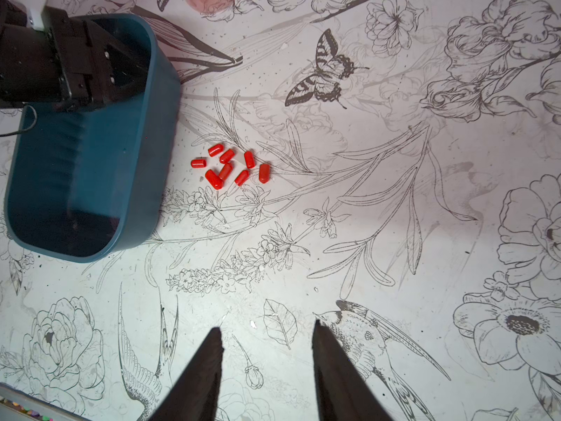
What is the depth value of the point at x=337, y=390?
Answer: 69 millimeters
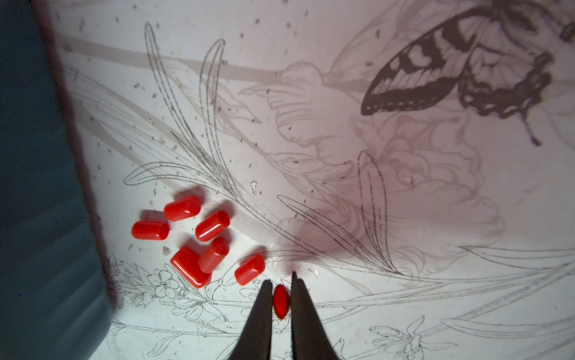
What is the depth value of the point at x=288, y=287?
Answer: 115 millimeters
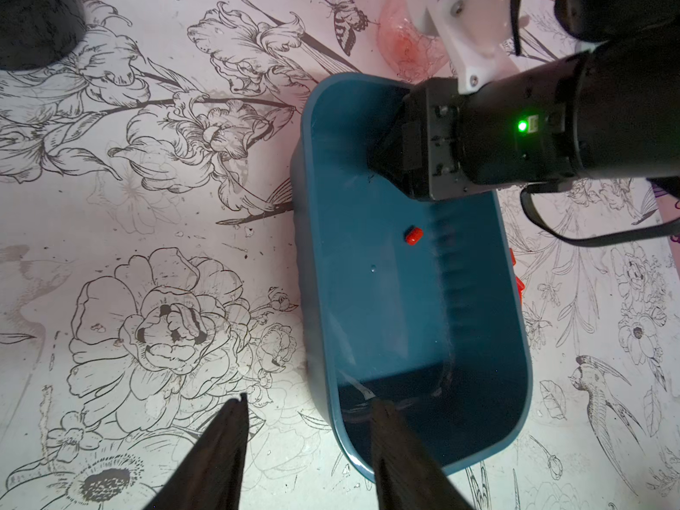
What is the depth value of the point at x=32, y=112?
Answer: 159 millimeters
